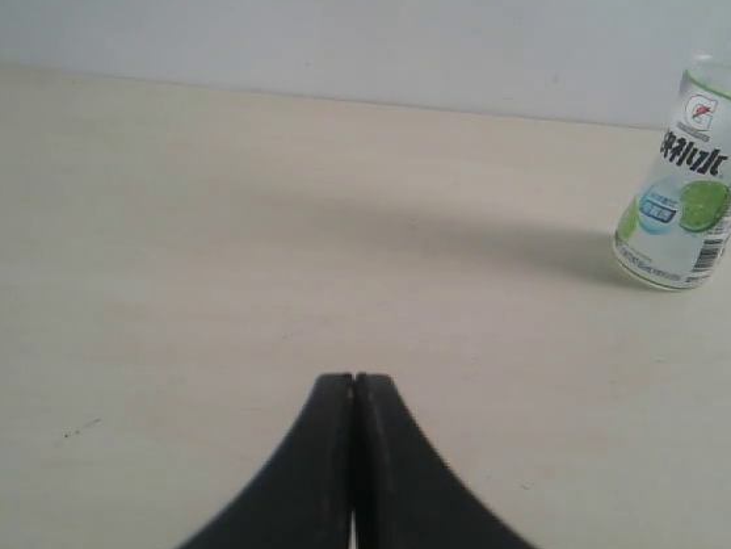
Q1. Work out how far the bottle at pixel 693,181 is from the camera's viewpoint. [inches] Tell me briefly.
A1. From where the picture was taken, the bottle at pixel 693,181 is about 16.4 in away.

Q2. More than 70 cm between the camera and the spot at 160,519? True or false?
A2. False.

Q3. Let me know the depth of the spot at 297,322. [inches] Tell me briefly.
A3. Along the camera's viewing axis, the spot at 297,322 is 15.4 in out.

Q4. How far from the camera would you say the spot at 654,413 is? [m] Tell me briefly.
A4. The z-distance from the camera to the spot at 654,413 is 0.367 m.

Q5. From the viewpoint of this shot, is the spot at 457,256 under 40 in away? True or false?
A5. True.

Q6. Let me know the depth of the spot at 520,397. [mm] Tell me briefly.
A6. Looking through the camera, the spot at 520,397 is about 364 mm away.

